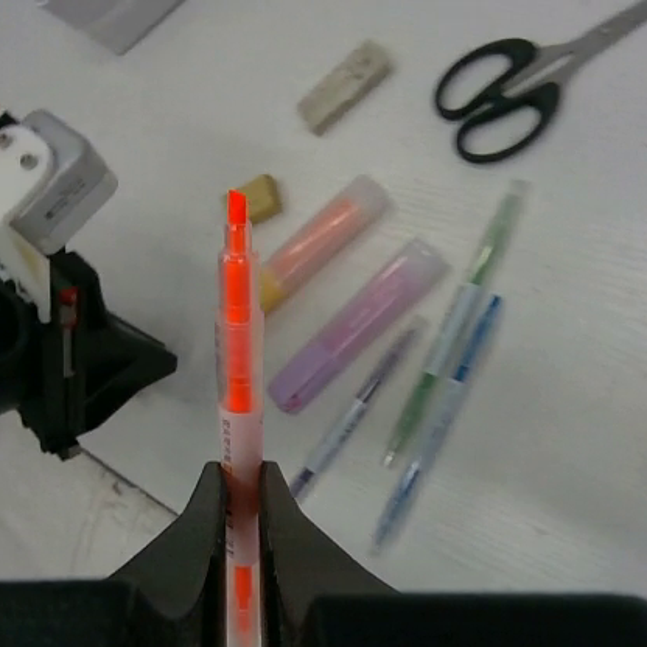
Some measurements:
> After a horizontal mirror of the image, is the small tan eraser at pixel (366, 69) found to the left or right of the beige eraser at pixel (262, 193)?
Left
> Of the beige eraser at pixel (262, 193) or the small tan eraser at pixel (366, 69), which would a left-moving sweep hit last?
The beige eraser
